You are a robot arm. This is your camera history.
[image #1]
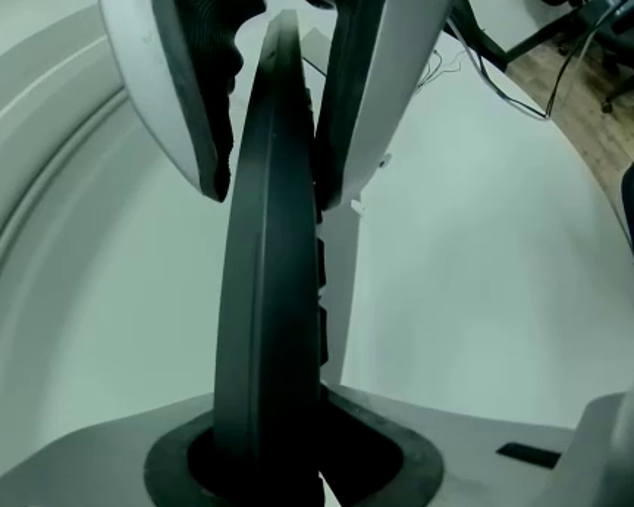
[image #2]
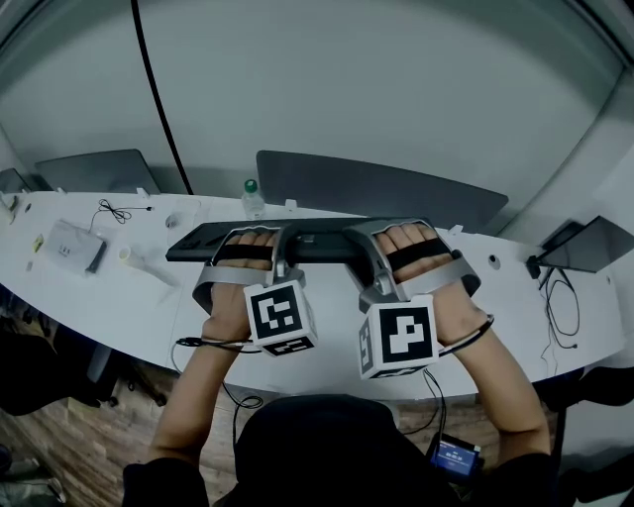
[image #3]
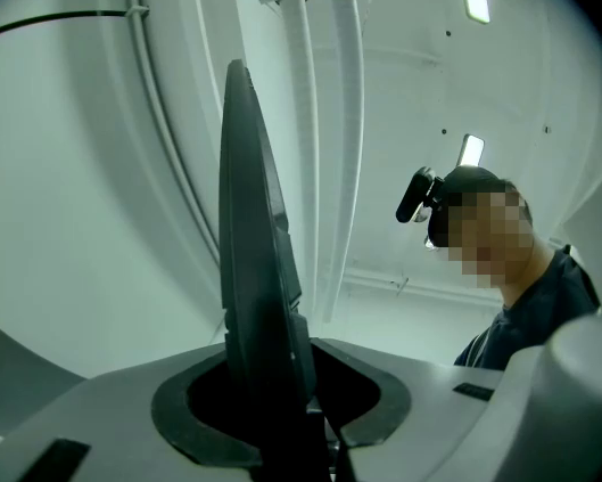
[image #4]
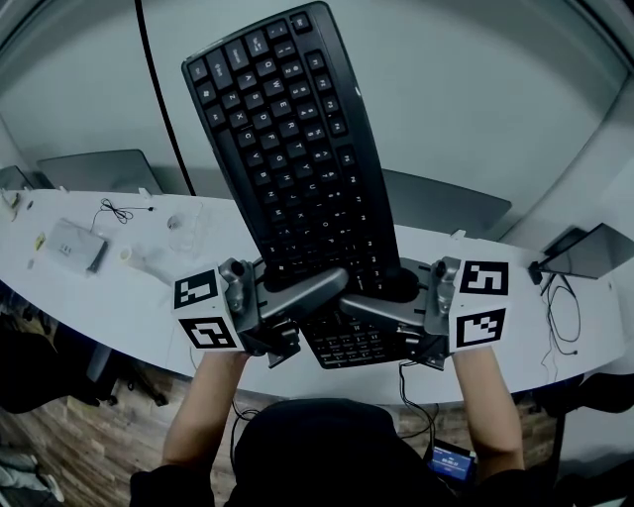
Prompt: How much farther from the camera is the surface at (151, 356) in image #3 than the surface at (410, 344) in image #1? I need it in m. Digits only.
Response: 0.061

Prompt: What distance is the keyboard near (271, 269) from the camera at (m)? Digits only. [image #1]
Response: 0.071

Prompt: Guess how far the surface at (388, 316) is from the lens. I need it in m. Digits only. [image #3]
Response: 1.435

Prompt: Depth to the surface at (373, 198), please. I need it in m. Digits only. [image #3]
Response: 1.117

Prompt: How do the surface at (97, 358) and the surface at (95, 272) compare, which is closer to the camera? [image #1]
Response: surface at (97, 358)

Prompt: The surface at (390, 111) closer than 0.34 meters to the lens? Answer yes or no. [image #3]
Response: No.

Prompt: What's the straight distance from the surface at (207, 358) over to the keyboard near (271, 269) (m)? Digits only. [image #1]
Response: 0.633

